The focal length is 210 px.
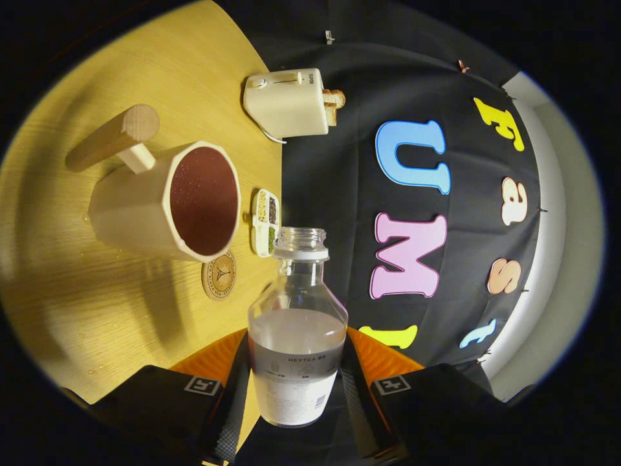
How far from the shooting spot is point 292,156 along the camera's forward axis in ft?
2.362

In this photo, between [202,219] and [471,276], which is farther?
[471,276]

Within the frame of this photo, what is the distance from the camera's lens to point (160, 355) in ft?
0.432

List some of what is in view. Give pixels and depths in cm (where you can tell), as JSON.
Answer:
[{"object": "small dish", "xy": [264, 222], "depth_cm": 42.9}, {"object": "coaster", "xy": [218, 275], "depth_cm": 26.3}, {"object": "table", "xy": [93, 310]}, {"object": "toaster", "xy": [288, 103], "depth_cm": 33.7}, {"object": "bottle", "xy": [297, 336], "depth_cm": 9.4}]

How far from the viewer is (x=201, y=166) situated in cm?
11.7

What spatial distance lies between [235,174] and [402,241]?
70.1cm

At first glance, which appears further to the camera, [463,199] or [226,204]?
[463,199]

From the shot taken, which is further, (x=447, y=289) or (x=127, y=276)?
(x=447, y=289)

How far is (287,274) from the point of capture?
0.110 meters

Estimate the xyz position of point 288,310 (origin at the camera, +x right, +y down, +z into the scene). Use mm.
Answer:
(-11, 46, 101)

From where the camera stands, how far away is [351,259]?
0.744 meters

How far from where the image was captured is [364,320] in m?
0.771

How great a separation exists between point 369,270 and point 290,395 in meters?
0.691

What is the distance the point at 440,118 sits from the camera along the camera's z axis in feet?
2.054

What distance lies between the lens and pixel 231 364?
83 mm

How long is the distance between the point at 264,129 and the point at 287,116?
9.0cm

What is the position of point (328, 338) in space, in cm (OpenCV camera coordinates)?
(1.0, 6.2, 9.7)

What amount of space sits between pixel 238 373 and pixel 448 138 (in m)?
0.967
